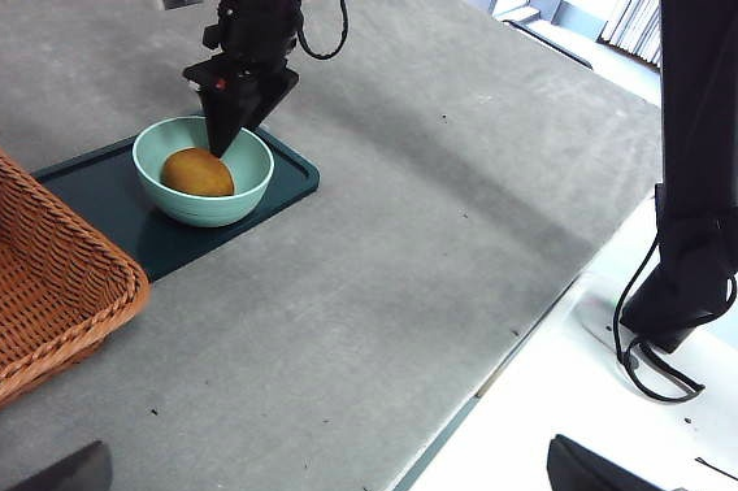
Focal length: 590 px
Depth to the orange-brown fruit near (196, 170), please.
52.0 centimetres
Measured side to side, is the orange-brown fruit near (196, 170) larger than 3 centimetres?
Yes
